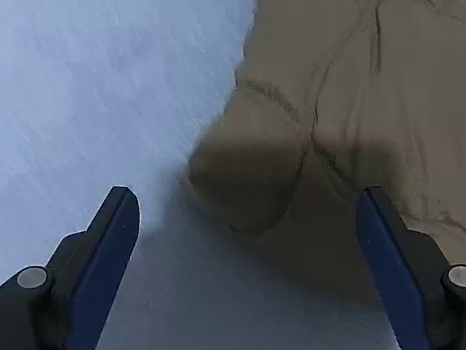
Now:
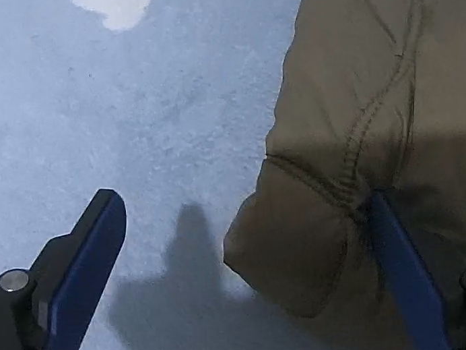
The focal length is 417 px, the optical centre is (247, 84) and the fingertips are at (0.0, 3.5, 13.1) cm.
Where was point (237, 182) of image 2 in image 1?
[174, 130]
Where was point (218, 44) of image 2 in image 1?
[165, 7]
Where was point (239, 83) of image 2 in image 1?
[181, 45]
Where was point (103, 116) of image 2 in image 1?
[56, 57]
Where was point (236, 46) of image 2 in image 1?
[181, 12]
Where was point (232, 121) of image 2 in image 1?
[173, 77]
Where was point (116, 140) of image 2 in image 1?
[67, 80]
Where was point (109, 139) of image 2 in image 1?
[61, 78]
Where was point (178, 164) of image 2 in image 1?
[122, 108]
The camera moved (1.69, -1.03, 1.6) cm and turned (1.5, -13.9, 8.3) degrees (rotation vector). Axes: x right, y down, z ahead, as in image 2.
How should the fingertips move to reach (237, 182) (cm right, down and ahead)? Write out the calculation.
Match in image 1: (174, 130)
Lens distortion: small
With the camera's turn undone = (174, 130) rotated by (-1.5, 13.9, -8.3) degrees = (284, 143)
Parallax in x = 284 − 237 = 47 px
Pixels from centre = 284 − 247 = 37 px
Depth = (focal length × move right − pixels from centre × move ahead) / parallax = (417 × 1.69 − 37 × 1.6) / 47 = (704.73 − 59.2) / 47 = 645.53 / 47 = 13.7 cm
Right of the camera = (x − centre x) × depth / focal length = (237 − 247) × 13.7 / 417 = -0.3 cm
Down from the camera = (y − centre y) × depth / focal length = (182 − 84) × 13.7 / 417 = 3.2 cm
Offset = (right, down, depth) − fingertips = (-0.3, 3.2, 13.7) − (0.0, 3.5, 13.1) = (-0.3, -0.3, 0.6) cm
Between the fingers? maybe
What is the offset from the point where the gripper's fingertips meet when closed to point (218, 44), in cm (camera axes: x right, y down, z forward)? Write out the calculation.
Match in image 1: (165, 7)
Lens distortion: small
With the camera's turn undone = (165, 7) rotated by (-1.5, 13.9, -8.3) degrees = (258, 25)
Parallax in x = 258 − 218 = 40 px
Pixels from centre = 258 − 247 = 11 px
Depth = (focal length × move right − pixels from centre × move ahead) / parallax = (417 × 1.69 − 11 × 1.6) / 40 = (704.73 − 17.6) / 40 = 687.13 / 40 = 17.2 cm
Right of the camera = (x − centre x) × depth / focal length = (218 − 247) × 17.2 / 417 = -1.2 cm
Down from the camera = (y − centre y) × depth / focal length = (44 − 84) × 17.2 / 417 = -1.6 cm
Offset = (right, down, depth) − fingertips = (-1.2, -1.6, 17.2) − (0.0, 3.5, 13.1) = (-1.2, -5.1, 4.1) cm
Between the fingers? no
